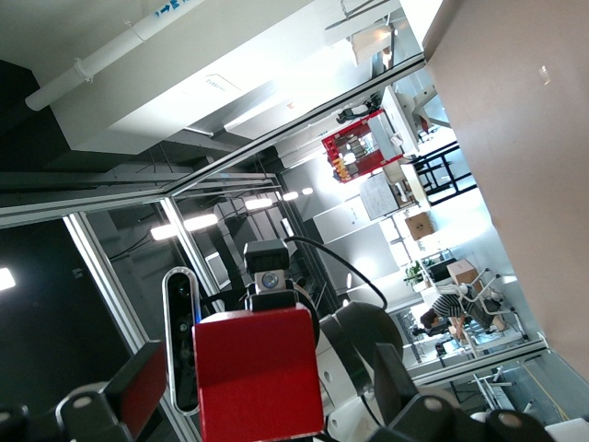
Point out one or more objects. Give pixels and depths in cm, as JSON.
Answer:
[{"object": "block", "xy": [258, 378], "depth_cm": 17.7}]

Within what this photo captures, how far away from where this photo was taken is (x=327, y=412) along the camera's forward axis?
27.6cm

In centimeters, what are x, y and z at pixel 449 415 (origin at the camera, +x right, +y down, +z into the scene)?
(4.3, 5.5, 10.0)

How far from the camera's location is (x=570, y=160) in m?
0.67

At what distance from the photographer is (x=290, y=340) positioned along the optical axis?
0.18 m

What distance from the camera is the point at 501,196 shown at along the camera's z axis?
1.14m

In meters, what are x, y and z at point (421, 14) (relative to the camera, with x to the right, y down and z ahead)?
(0.389, -0.647, 1.097)

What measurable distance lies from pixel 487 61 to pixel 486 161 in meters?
0.39

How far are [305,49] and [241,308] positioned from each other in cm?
329.4

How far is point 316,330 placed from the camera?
0.26m

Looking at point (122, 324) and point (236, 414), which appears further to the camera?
point (122, 324)

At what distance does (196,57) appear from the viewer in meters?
2.79

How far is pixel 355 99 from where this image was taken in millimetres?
1385

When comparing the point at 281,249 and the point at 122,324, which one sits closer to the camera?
the point at 281,249

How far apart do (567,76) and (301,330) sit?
2.142 ft

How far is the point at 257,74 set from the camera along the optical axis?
128.17 inches

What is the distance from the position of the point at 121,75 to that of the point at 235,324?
11.057ft

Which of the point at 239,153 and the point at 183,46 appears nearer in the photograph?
the point at 239,153
